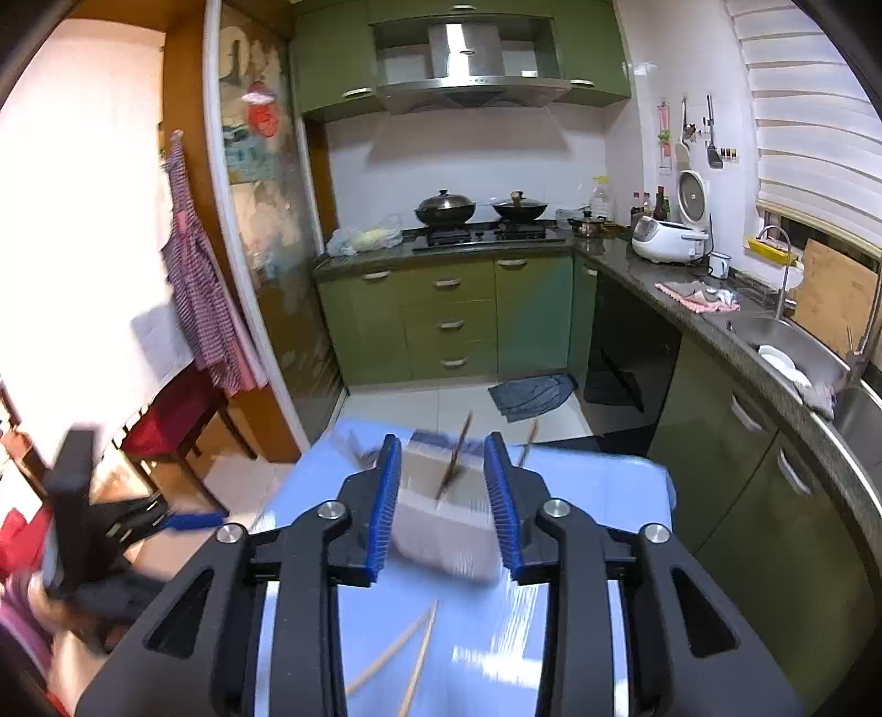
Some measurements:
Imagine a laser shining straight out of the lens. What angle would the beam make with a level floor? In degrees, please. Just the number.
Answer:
30
